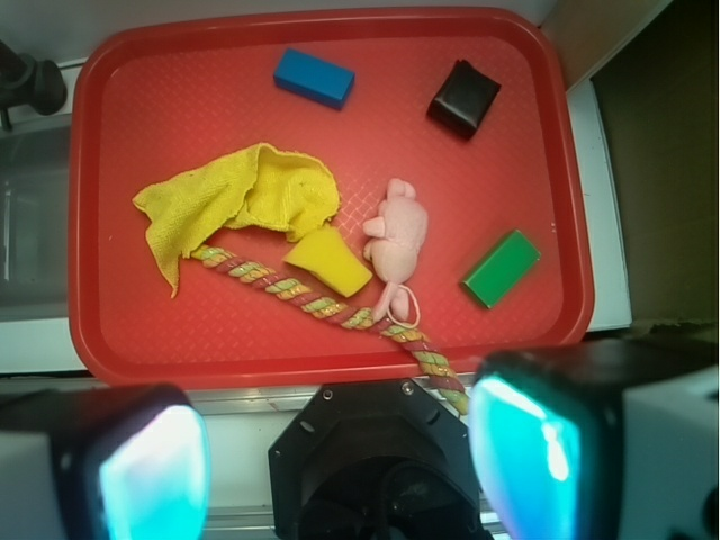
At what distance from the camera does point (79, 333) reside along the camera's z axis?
0.279 m

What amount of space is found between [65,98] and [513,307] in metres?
0.424

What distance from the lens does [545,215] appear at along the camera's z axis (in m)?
0.300

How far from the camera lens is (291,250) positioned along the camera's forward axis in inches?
10.48

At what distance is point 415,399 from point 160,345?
0.658 feet

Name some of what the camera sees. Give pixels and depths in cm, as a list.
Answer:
- blue block (314, 77): 29.2 cm

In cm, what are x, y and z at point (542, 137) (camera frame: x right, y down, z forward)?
(17.0, -11.6, 30.5)

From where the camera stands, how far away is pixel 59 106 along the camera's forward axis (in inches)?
11.96

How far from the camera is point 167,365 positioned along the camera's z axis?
0.285 metres

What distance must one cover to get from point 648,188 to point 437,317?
195mm

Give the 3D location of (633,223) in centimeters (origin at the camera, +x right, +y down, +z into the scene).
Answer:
(24.1, -4.3, 29.0)

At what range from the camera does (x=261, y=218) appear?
10.89 inches

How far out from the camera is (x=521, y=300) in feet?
0.962

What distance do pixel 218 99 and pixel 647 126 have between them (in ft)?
1.123

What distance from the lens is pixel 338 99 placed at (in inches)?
11.47
